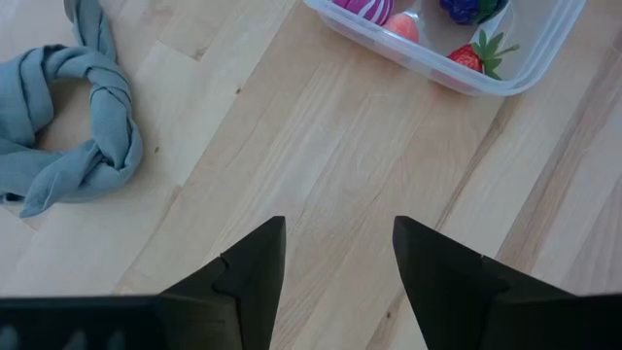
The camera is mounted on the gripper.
Comparing the small strawberry at pixel x=478, y=56 with the grey-blue cloth at pixel x=46, y=178, the object farther away from the gripper's fingertips is the grey-blue cloth.
As viewed by the camera, the gripper fingers sit, relative to the container at pixel x=547, y=29, on the left.
The grey-blue cloth at pixel x=46, y=178 is the target; the vertical direction the container at pixel x=547, y=29 needs to travel in the image is down.
